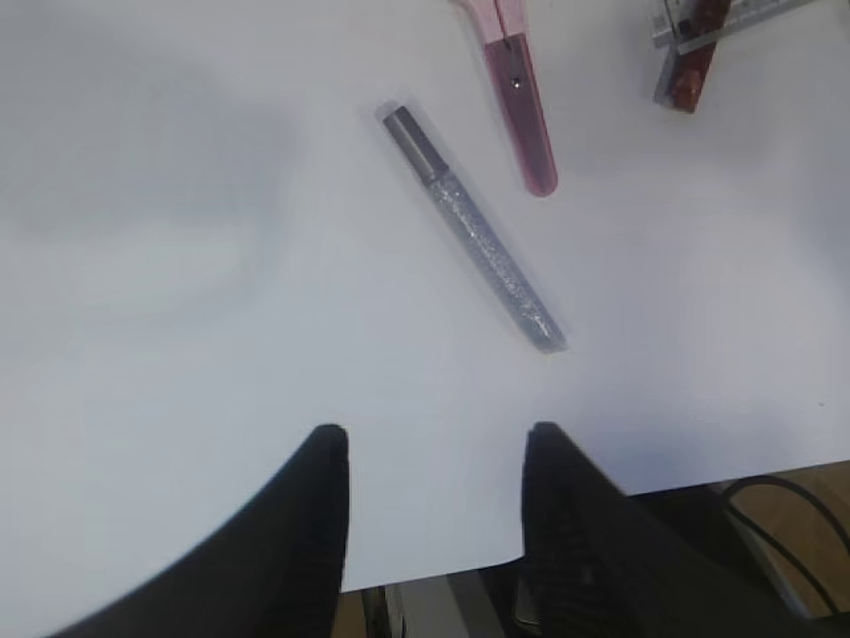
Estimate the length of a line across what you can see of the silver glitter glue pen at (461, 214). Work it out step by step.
Real size ≈ 12.9 cm
Opposite edges: (392, 112), (555, 351)
Size in pixels = sqrt((555 - 392)^2 + (351 - 112)^2) = 289 px
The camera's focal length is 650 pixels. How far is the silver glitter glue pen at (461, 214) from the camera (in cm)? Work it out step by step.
Depth = focal length * real size / size in pixels = 650 * 12.9 / 289 = 29.0 cm
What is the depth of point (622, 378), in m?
0.318
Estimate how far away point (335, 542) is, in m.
0.106
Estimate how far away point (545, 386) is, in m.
0.312
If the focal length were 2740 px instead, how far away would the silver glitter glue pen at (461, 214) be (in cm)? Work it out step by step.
Depth = focal length * real size / size in pixels = 2740 * 12.9 / 289 = 122.3 cm
